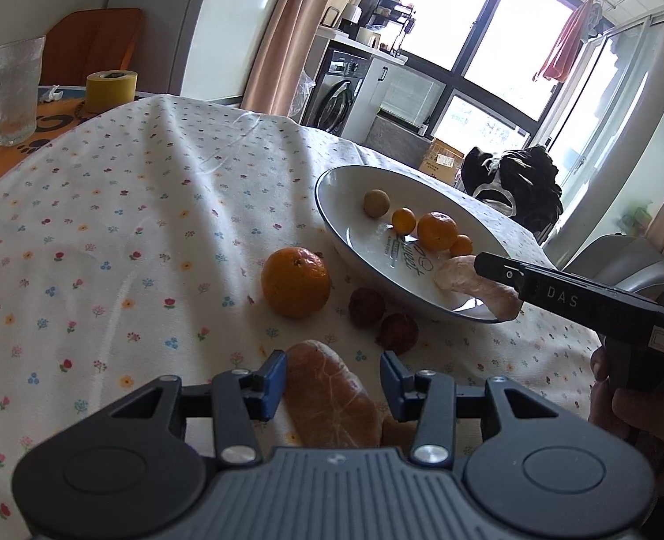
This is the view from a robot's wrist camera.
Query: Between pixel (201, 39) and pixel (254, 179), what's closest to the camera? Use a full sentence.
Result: Between pixel (201, 39) and pixel (254, 179), the lens is nearest to pixel (254, 179).
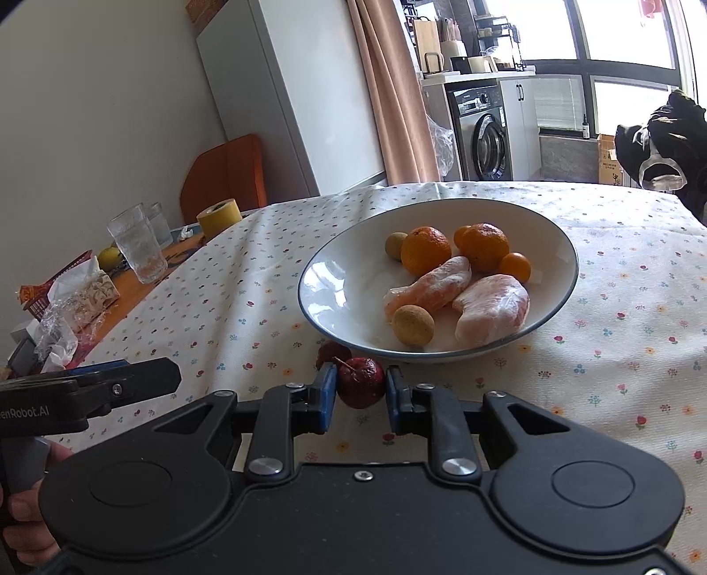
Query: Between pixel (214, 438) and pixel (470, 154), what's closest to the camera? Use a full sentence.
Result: Between pixel (214, 438) and pixel (470, 154), the lens is nearest to pixel (214, 438).
